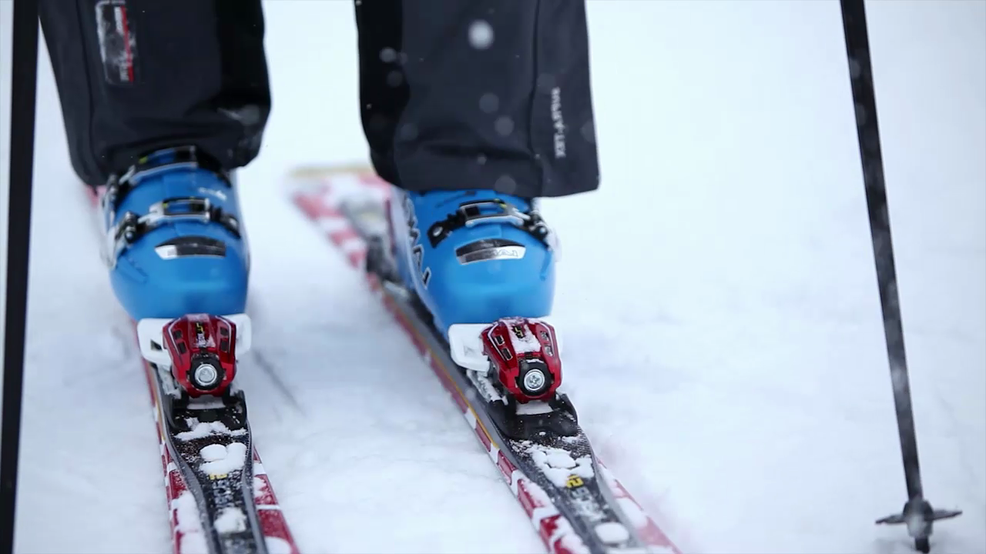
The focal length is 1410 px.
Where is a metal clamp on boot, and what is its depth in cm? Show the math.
Position in the image: (169, 216)
Edges: (113, 230), (234, 216)
Size in pixels = √((234 − 113)² + (230 − 216)²) = 122 px
Physical size ≈ 9.9 cm
Depth = focal length × physical size ÷ size in pixels = 1410 × 9.9 ÷ 122 = 114.4 cm
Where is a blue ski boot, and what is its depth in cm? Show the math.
Position in the image: (176, 238)
Edges: (155, 153), (193, 312)
Size in pixels = √((193 − 155)² + (312 − 153)²) = 163 px
Physical size ≈ 13.3 cm
Depth = focal length × physical size ÷ size in pixels = 1410 × 13.3 ÷ 163 = 115.0 cm
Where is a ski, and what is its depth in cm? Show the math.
Position in the image: (207, 435)
Edges: (101, 188), (239, 551)
Size in pixels = √((239 − 101)² + (551 − 188)²) = 388 px
Physical size ≈ 28.9 cm
Depth = focal length × physical size ÷ size in pixels = 1410 × 28.9 ÷ 388 = 105.0 cm
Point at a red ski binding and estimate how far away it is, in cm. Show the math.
Position in the image: (196, 349)
Edges: (139, 341), (249, 349)
Size in pixels = √((249 − 139)² + (349 − 341)²) = 110 px
Physical size ≈ 8.4 cm
Depth = focal length × physical size ÷ size in pixels = 1410 × 8.4 ÷ 110 = 107.7 cm
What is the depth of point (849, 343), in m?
1.22
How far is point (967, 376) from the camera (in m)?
1.14
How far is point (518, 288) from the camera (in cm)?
112.3
